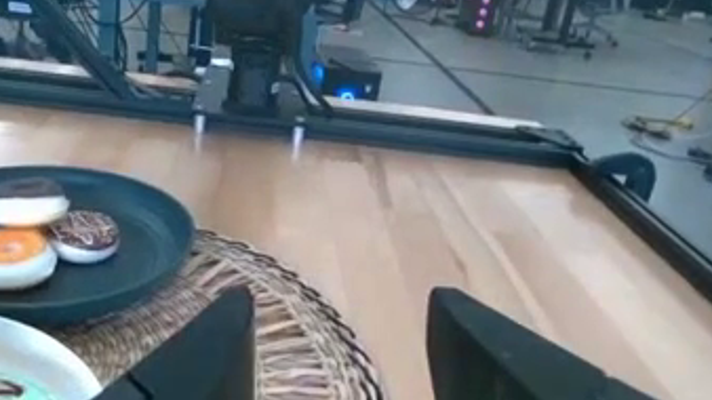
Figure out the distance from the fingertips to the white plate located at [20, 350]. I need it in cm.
Distance from the claw tips to the white plate located at [20, 350] is estimated at 25.5 cm.
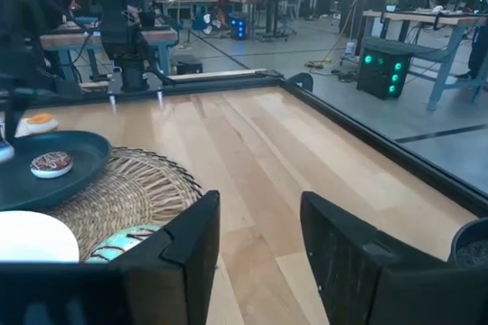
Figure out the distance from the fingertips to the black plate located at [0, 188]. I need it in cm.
Distance from the claw tips to the black plate located at [0, 188] is estimated at 38.0 cm.
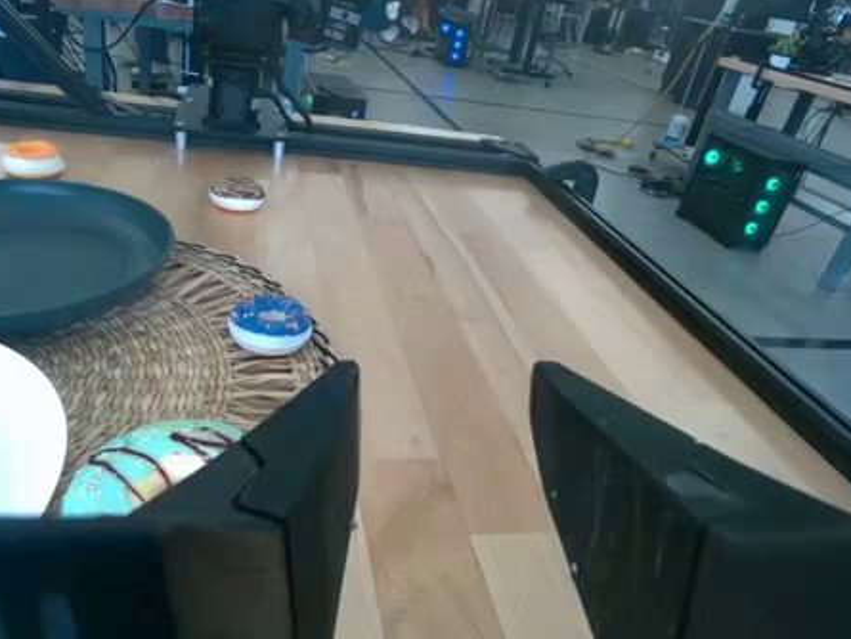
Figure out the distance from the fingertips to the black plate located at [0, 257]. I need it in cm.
Distance from the claw tips to the black plate located at [0, 257] is estimated at 37.9 cm.
